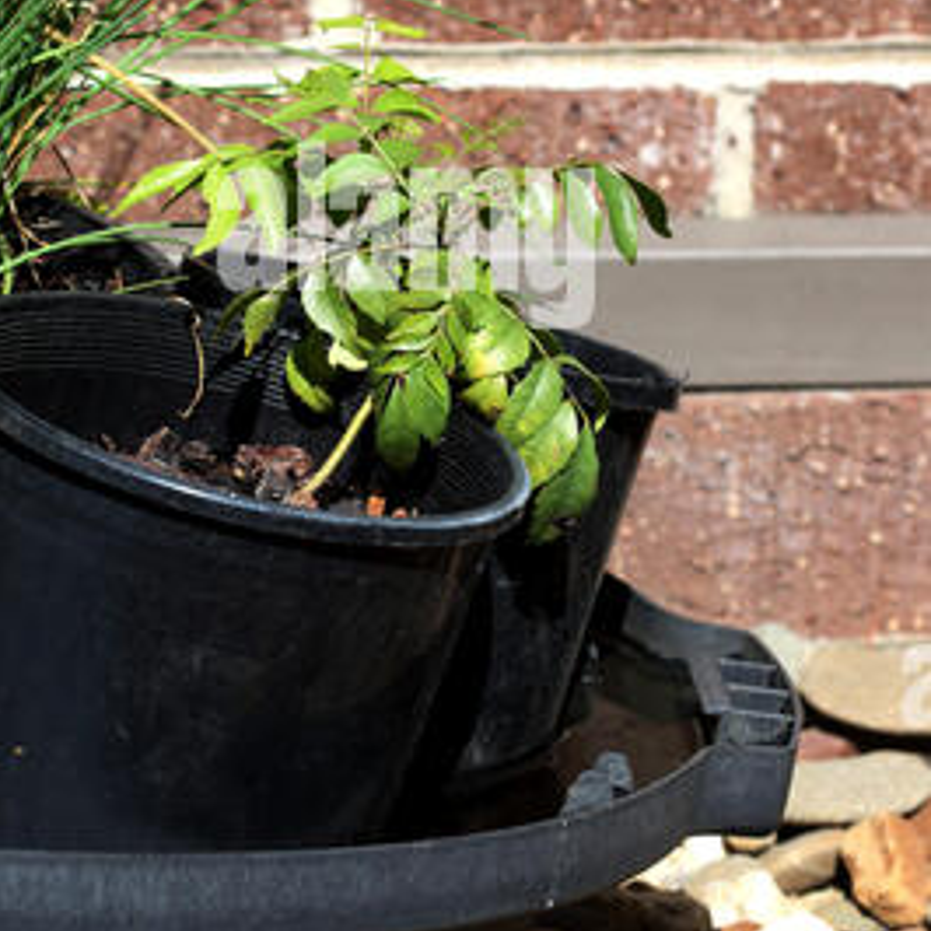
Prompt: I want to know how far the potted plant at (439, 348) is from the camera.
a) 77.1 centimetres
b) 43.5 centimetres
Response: a)

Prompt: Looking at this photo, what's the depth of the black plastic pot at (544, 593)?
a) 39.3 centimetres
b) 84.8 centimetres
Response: b)

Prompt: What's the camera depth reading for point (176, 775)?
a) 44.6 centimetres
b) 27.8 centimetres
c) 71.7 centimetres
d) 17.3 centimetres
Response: c)

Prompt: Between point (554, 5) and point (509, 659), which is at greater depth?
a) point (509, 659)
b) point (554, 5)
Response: b)

